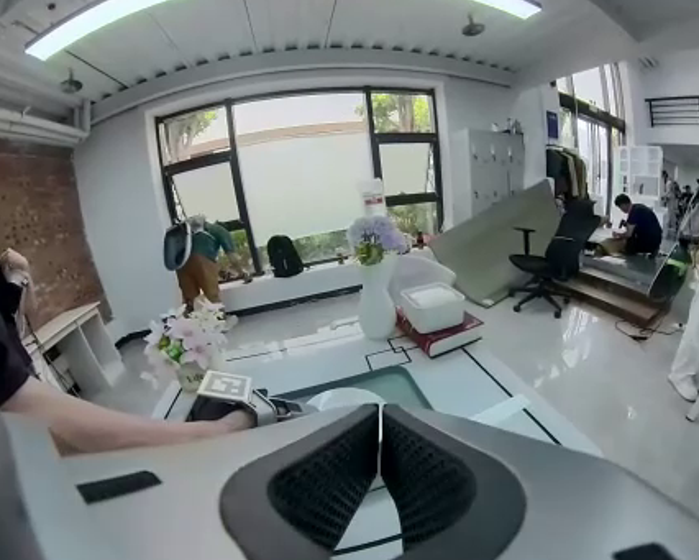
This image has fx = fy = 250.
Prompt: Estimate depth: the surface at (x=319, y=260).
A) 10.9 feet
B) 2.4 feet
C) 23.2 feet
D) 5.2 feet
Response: A) 10.9 feet

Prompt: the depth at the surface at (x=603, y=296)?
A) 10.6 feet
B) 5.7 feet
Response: B) 5.7 feet

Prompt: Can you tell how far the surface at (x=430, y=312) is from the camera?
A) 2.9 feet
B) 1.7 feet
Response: B) 1.7 feet

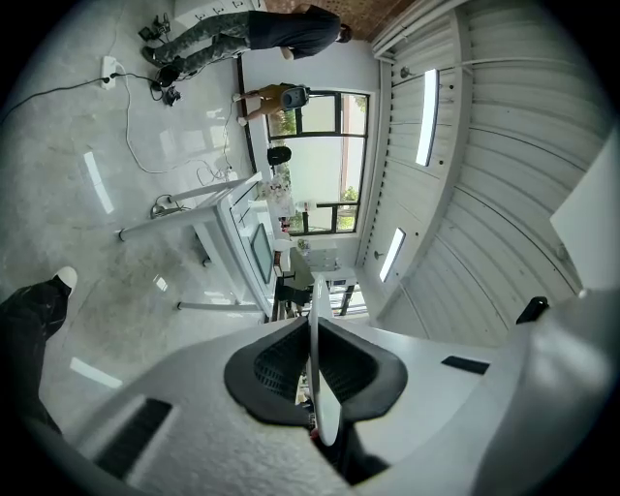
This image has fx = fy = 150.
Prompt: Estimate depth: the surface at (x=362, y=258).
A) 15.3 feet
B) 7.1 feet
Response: A) 15.3 feet

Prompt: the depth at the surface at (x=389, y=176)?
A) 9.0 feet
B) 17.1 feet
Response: A) 9.0 feet

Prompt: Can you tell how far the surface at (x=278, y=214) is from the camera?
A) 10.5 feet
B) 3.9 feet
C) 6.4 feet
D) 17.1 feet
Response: A) 10.5 feet

